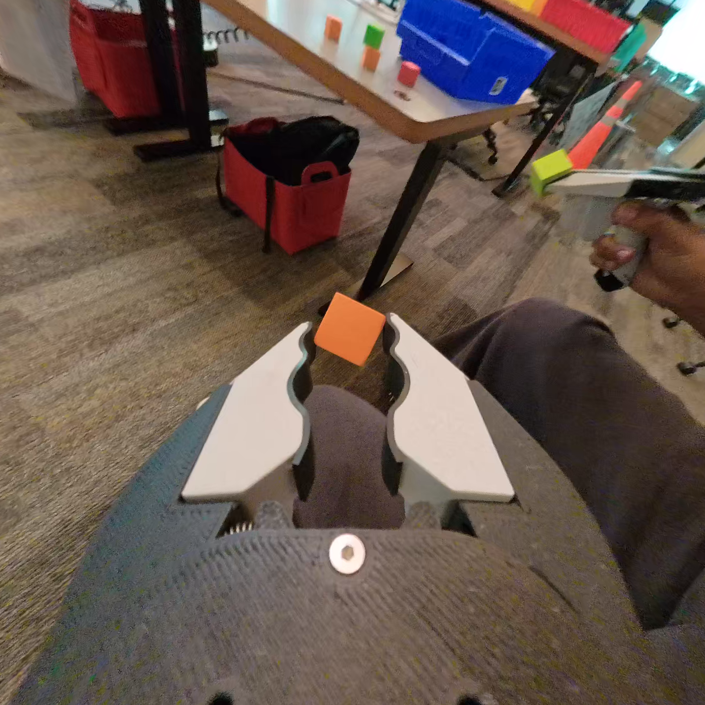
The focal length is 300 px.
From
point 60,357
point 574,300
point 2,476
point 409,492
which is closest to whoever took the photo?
point 409,492

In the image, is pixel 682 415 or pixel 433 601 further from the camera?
pixel 682 415

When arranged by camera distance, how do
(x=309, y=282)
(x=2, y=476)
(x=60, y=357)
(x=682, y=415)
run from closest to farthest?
1. (x=682, y=415)
2. (x=2, y=476)
3. (x=60, y=357)
4. (x=309, y=282)

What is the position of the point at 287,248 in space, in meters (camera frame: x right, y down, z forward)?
(-0.249, -0.400, 1.132)

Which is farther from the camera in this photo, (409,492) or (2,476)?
(2,476)

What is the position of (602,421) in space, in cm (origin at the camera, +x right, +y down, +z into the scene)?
(23.8, 6.6, 28.2)

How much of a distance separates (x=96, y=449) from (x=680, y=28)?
892.5 cm

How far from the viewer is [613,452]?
0.269 meters

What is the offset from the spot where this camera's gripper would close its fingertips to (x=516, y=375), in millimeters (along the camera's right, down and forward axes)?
(193, 41, 197)

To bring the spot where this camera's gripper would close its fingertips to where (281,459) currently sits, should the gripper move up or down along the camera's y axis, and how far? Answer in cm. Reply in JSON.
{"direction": "down", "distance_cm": 4.0}

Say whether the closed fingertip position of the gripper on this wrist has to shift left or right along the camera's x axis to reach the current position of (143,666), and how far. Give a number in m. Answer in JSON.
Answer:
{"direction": "left", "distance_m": 0.028}

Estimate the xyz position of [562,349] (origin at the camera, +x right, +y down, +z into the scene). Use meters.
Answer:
(0.236, -0.003, 0.332)

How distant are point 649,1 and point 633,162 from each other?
212.9 cm

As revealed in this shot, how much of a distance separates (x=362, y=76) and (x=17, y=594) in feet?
3.483

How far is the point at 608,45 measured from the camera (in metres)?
1.438

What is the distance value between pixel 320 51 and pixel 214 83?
1.853 metres

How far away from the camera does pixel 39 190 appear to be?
3.217ft

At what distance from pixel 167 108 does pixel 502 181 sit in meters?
2.233

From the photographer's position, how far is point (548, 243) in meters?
1.928

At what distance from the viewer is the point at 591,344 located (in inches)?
12.63

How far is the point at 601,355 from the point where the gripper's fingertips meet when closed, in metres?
0.309

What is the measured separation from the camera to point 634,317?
5.637 ft

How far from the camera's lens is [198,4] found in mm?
1002

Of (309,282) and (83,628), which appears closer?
(83,628)

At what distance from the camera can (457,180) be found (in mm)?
2051

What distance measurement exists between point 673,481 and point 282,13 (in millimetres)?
897

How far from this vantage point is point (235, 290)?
3.281 feet
